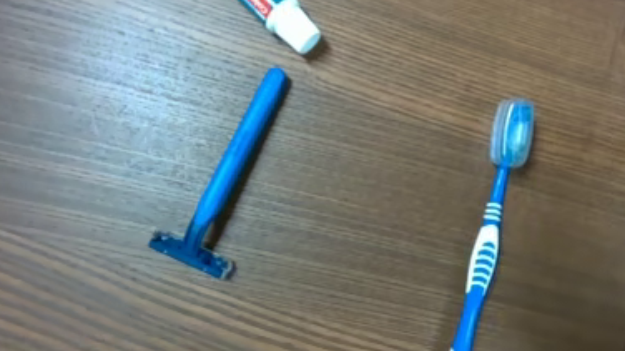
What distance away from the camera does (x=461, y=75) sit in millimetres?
296

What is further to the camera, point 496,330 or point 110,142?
point 110,142

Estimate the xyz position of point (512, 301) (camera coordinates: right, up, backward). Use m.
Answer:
(0.111, -0.070, -0.283)

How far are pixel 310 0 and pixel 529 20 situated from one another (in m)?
0.123

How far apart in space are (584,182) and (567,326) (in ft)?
0.270

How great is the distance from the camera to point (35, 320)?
302 mm

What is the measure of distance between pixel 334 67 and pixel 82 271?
17.2 centimetres

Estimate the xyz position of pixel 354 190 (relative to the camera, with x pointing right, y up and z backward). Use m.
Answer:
(0.024, -0.008, -0.295)

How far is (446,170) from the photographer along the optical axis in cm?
29.2

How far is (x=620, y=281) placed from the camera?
279 millimetres

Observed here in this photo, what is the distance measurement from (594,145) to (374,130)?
0.125m

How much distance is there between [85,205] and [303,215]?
114mm

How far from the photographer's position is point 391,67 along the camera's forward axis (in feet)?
0.981

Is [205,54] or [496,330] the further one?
[205,54]

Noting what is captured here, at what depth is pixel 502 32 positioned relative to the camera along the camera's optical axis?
29.6 cm

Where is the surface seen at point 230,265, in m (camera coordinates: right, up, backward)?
(-0.043, -0.048, -0.295)

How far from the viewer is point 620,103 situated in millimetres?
288

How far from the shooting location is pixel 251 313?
0.294 m

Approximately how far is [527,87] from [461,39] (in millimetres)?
46

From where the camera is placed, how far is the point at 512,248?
0.937 ft
